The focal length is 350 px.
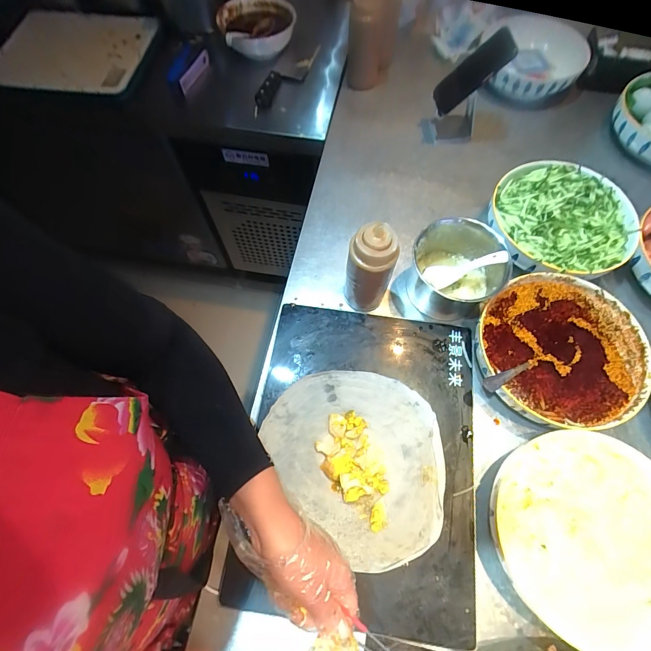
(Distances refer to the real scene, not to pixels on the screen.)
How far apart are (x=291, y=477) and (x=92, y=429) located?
30.7cm

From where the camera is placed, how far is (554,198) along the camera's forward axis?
59.1 cm

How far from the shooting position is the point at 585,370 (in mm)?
500

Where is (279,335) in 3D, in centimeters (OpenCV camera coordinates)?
(-7.1, 1.5, 54.5)

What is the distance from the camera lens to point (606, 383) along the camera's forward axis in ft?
1.614

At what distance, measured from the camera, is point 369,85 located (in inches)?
30.30

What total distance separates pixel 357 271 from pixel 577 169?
46.3cm

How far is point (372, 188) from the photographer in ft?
2.264

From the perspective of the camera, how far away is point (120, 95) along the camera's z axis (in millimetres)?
770

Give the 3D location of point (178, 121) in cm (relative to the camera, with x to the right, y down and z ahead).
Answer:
(-31.8, -44.1, 76.1)

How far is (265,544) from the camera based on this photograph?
30.2cm

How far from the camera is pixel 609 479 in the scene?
43.1cm

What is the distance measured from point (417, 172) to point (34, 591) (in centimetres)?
75.6

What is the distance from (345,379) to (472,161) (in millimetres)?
542

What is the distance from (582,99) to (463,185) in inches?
16.05

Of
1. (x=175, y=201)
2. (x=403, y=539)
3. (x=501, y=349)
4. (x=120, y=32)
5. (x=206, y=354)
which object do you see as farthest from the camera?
(x=175, y=201)

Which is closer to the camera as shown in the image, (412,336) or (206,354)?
(206,354)

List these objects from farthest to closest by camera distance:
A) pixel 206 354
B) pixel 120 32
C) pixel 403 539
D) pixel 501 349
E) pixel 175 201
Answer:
pixel 175 201 > pixel 120 32 > pixel 501 349 > pixel 403 539 > pixel 206 354

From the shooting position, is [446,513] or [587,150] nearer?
[446,513]

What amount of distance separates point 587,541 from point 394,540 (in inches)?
9.14

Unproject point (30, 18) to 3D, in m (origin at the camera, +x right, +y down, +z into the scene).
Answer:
(-0.689, -0.716, 0.821)

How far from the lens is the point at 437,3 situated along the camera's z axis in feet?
3.085

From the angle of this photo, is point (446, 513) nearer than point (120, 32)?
Yes
